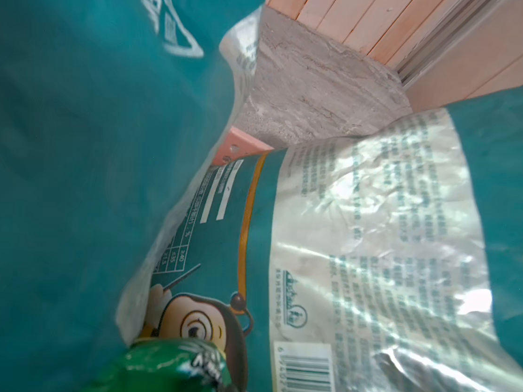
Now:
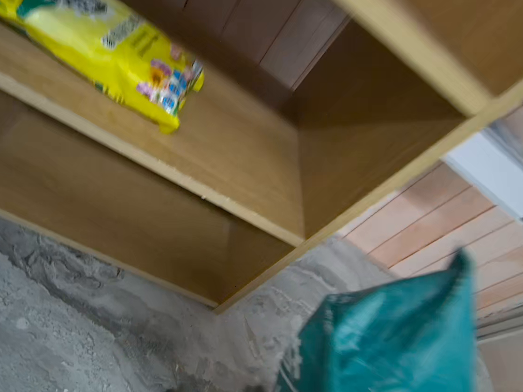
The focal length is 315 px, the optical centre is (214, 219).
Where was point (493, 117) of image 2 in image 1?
out of view
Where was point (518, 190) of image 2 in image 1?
out of view
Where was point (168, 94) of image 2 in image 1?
out of view
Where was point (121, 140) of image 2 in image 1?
out of view
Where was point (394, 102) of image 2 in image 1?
out of view
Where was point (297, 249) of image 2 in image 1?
out of view
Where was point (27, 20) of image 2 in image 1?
out of view
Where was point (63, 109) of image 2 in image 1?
out of view
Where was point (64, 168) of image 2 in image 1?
out of view
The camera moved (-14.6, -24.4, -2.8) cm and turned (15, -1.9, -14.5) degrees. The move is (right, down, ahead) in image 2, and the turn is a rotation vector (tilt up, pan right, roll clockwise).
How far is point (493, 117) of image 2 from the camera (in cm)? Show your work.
Same point in image 1: out of view, so can't triangulate
Depth: about 17.3 cm
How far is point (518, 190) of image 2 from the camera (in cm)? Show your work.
Same point in image 1: out of view, so can't triangulate
Depth: about 35.3 cm
